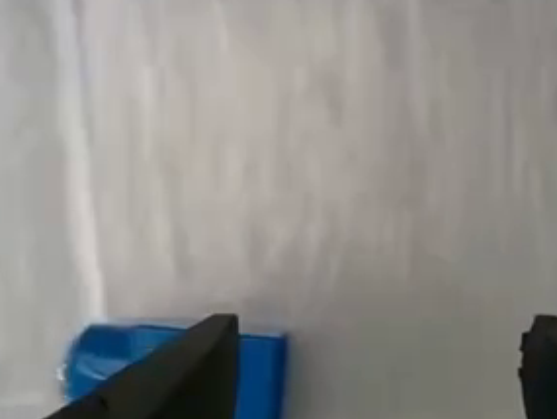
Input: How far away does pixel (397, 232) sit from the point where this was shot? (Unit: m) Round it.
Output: 0.19 meters.
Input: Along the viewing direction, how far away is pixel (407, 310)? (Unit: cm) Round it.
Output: 19 centimeters.
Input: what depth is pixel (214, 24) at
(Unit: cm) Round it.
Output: 20 centimeters.
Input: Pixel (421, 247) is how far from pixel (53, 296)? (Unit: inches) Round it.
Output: 4 inches.
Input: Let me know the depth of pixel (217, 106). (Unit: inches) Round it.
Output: 8 inches.
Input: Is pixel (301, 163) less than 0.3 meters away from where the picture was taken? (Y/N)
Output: Y.
